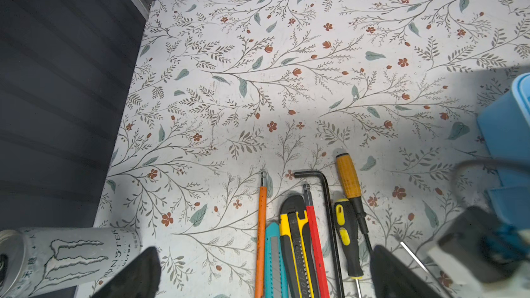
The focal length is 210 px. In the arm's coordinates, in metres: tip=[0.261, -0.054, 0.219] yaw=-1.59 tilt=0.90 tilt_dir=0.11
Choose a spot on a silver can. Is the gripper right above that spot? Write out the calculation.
Silver can: pixel (27, 262)
Spot straight below the gripper: (287, 246)
Offset right in the picture ≈ -0.215 m
Offset up in the picture ≈ -0.007 m
Picture right, in the arm's axes = (cos(yaw), sin(yaw)) = (cos(-1.59), sin(-1.59)) = (-0.019, -1.000)
Picture up, in the arm's axes = (-sin(yaw), cos(yaw)) = (1.000, -0.019)
Move = offset right × picture right + offset up × picture up = -0.215 × (-0.019, -1.000) + (-0.007) × (1.000, -0.019) = (-0.003, 0.215) m
Goal = tip + move = (0.261, -0.054) + (-0.003, 0.215) = (0.258, 0.161) m
Length of the move = √((-0.003)² + 0.215²) = 0.215 m
Lined up (within 0.02 m)? 0.215 ≥ 0.02, so no
